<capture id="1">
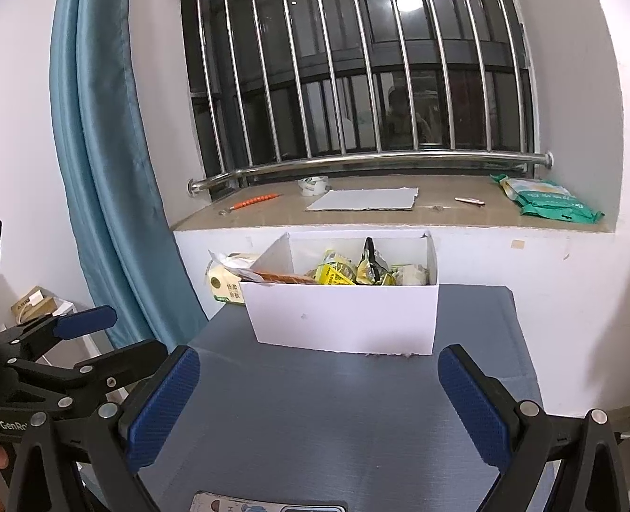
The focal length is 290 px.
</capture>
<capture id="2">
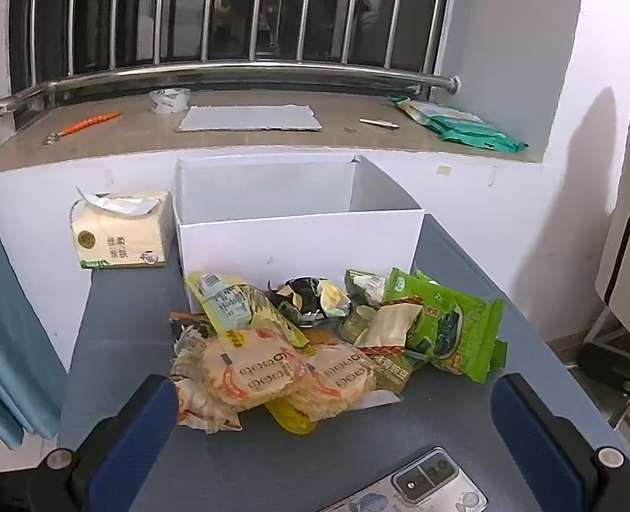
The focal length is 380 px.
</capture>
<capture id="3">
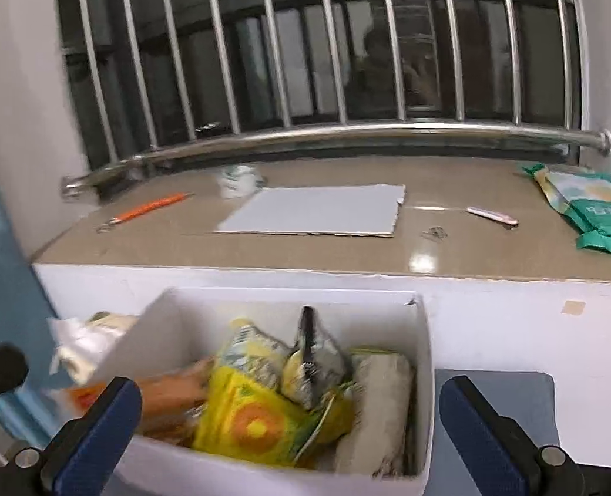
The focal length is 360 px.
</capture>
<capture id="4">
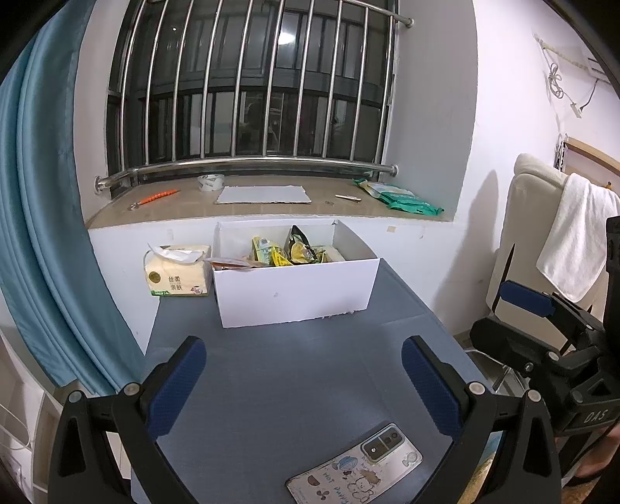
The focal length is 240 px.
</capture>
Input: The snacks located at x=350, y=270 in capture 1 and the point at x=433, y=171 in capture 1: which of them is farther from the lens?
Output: The point at x=433, y=171 in capture 1
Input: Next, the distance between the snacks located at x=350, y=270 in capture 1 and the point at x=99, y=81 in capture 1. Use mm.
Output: 768 mm
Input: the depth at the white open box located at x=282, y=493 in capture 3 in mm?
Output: 200 mm
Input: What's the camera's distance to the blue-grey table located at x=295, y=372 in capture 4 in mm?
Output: 336 mm
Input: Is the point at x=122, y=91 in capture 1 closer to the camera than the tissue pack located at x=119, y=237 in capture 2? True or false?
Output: False
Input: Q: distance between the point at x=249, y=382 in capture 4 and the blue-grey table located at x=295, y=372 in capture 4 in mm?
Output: 70 mm
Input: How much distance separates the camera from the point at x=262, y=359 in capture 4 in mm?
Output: 350 mm
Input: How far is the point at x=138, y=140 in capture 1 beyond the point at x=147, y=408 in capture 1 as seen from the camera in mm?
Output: 564 mm
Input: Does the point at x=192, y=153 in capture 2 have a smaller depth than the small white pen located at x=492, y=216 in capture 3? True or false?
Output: False
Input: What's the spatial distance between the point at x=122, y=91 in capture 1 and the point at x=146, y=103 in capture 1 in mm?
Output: 156 mm
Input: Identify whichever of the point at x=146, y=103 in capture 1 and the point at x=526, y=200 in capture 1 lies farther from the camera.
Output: The point at x=146, y=103 in capture 1
